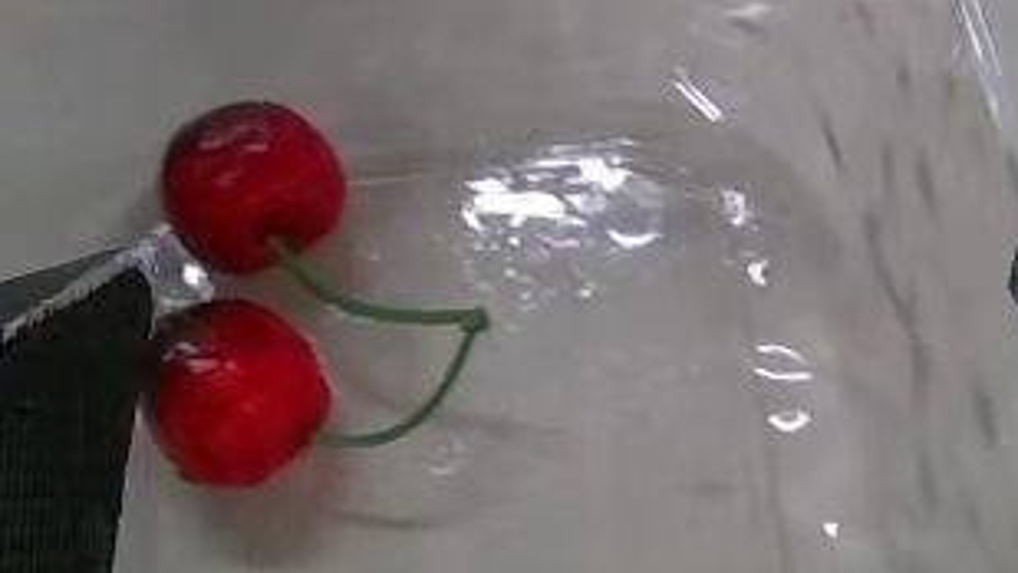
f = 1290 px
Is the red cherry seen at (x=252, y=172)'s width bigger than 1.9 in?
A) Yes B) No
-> B
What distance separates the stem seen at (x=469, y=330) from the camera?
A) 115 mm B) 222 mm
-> B
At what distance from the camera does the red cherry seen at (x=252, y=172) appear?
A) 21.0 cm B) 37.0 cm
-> A
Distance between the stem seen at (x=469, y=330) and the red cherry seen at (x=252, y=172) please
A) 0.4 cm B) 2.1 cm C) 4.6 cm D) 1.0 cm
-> C
